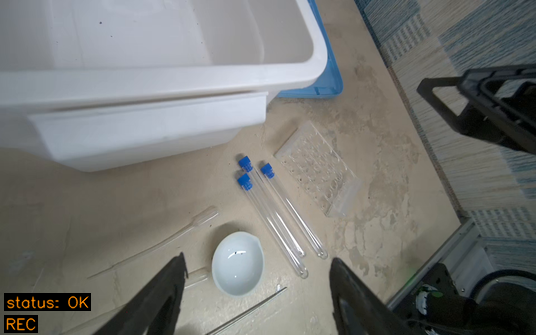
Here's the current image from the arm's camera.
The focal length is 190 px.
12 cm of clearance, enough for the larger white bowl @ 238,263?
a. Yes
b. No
a
